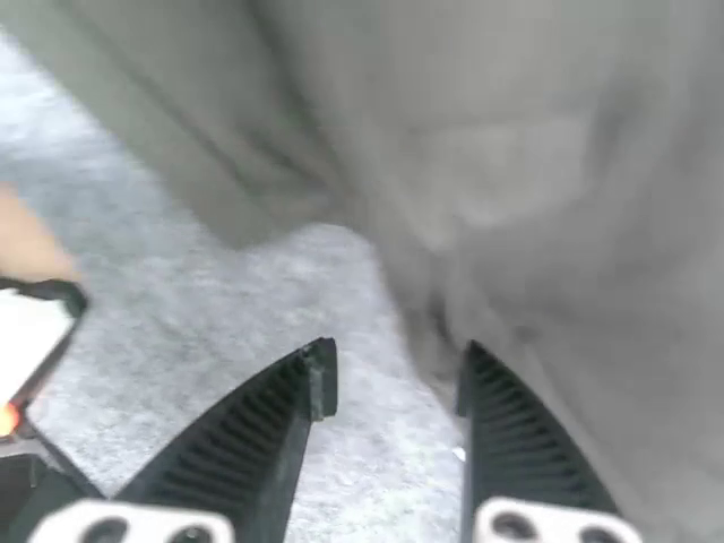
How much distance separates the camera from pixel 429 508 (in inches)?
8.96

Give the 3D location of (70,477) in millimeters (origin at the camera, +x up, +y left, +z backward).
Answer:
(-88, 130, -219)

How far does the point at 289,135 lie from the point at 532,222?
0.247 ft

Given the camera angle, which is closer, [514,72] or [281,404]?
[281,404]

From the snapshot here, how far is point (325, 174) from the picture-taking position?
0.497 ft

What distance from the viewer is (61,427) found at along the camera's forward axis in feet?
0.673

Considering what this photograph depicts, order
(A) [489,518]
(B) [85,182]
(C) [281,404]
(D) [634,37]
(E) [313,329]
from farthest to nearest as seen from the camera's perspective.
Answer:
(E) [313,329]
(B) [85,182]
(D) [634,37]
(C) [281,404]
(A) [489,518]

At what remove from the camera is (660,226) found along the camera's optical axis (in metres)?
0.150

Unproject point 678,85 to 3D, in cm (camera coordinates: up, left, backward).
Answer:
(4.8, -7.9, -13.2)

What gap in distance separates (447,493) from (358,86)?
173 millimetres

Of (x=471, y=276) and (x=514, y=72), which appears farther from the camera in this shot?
(x=471, y=276)

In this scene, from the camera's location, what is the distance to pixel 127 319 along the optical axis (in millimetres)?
179

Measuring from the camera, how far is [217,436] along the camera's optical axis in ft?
0.306

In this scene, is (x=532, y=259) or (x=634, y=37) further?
(x=532, y=259)

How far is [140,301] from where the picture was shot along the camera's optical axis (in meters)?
0.175

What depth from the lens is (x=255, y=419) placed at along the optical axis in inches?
3.94

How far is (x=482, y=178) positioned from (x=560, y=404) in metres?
0.091

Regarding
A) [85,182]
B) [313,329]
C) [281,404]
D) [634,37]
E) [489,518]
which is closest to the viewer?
[489,518]

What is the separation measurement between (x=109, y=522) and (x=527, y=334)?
0.440ft

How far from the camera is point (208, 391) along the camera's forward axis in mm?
195

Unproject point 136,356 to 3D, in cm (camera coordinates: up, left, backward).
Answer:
(-3.1, 8.7, -18.7)

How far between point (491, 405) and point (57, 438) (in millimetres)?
189

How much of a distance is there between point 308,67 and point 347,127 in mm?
19
